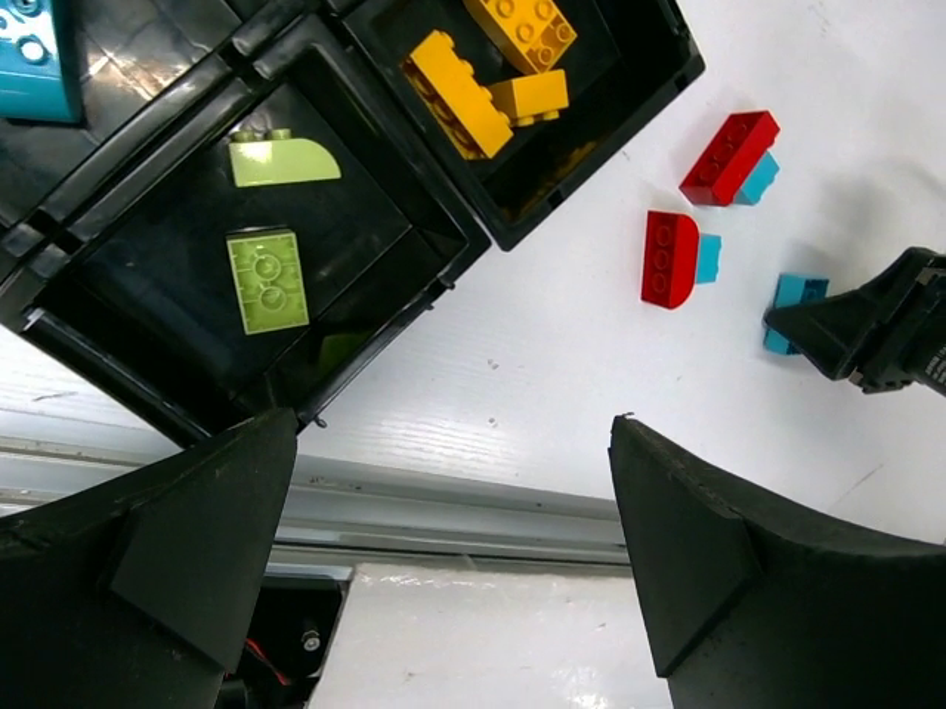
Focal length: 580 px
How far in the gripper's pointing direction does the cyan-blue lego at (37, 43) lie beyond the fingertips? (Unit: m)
Around 0.144 metres.
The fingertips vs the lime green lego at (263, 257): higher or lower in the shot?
Lower.
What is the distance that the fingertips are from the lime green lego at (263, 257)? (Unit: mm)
Around 175 millimetres.
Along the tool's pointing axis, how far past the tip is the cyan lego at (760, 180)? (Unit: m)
Around 0.259 metres.
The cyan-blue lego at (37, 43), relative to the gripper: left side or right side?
Left.
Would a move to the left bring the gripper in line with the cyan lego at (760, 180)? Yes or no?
No.
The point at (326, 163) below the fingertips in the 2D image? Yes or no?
No.
